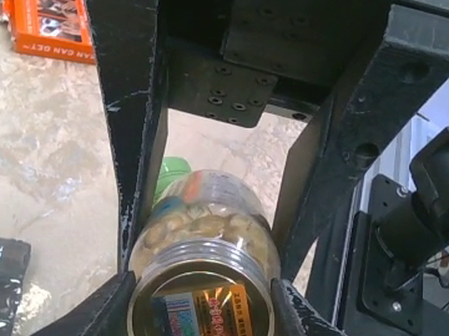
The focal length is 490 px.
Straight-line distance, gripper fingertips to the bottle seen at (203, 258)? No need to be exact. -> 1 inch
